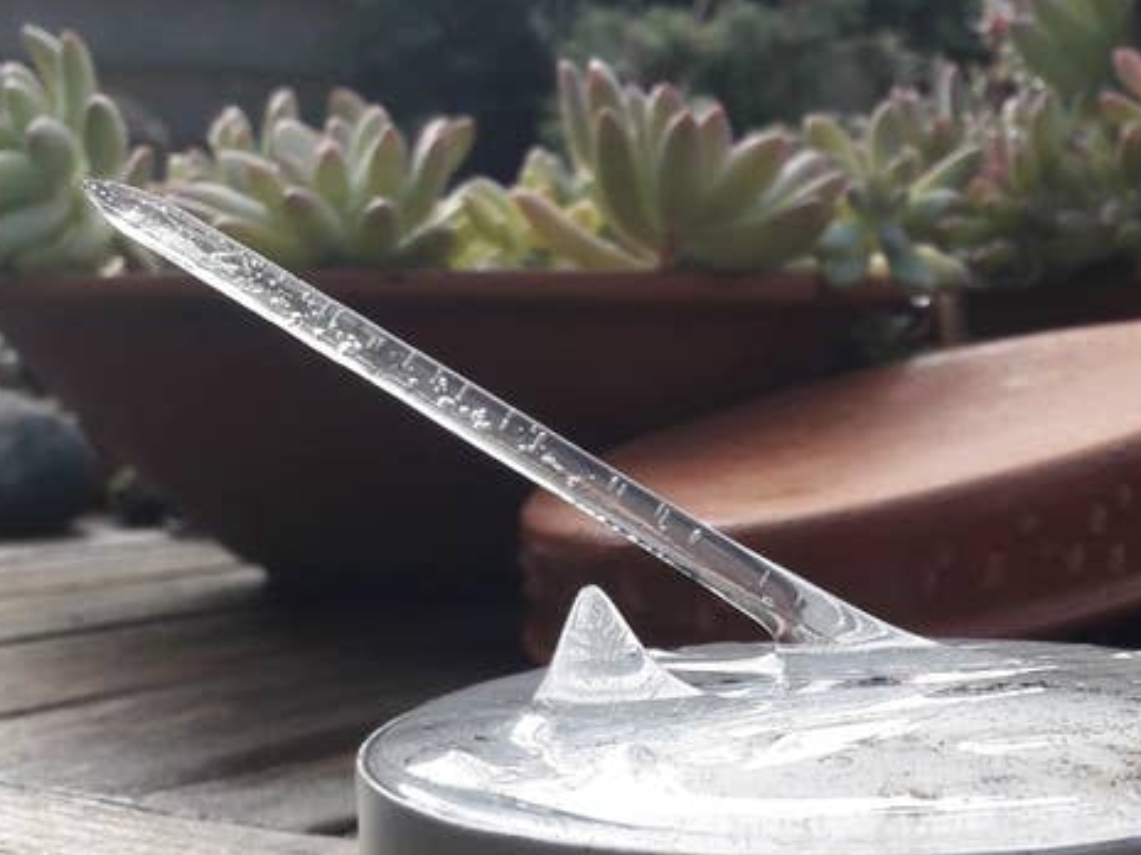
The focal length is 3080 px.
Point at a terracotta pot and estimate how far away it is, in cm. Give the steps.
Location: (360, 443)
Endpoints: (79, 413), (847, 362)
Apparent span = sqrt((847 - 79)**2 + (413 - 362)**2) = 770 px
Physical span ~ 16.0 cm
Depth = focal length * physical span / apparent span = 3080 * 16.0 / 770 = 64.0 cm
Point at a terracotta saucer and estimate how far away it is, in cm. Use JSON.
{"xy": [994, 482], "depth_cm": 51.8}
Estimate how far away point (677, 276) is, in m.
0.619
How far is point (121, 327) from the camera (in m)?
0.630
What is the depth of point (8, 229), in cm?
62.3
